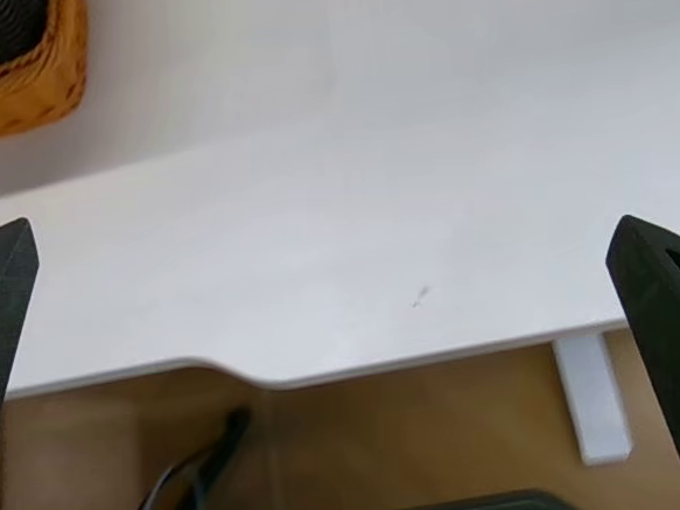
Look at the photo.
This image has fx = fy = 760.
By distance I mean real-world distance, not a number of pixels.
- Q: distance between the spot at pixel (211, 124) and the spot at pixel (175, 152)? Tell me briefly.
- Somewhere around 30 millimetres.
- What is the Euclidean distance between the spot at pixel (511, 79) and the spot at pixel (156, 88)? Tell me briefly.
- My estimate is 232 millimetres.
- Determine whether the spot at pixel (414, 238) is positioned at a distance of less than 300 millimetres from the camera.
- No.
- Estimate the distance between the camera and the spot at pixel (175, 152). Tell me briefly.
- Its depth is about 488 millimetres.
- How far into the scene is the spot at pixel (211, 124), counting from the camera? Tell me briefly.
- About 491 millimetres.
- What's the distance from my viewpoint to the spot at pixel (511, 79)? Tell me briefly.
- Close to 467 millimetres.
- Distance of the spot at pixel (341, 128) from camera < 800 millimetres?
- Yes.
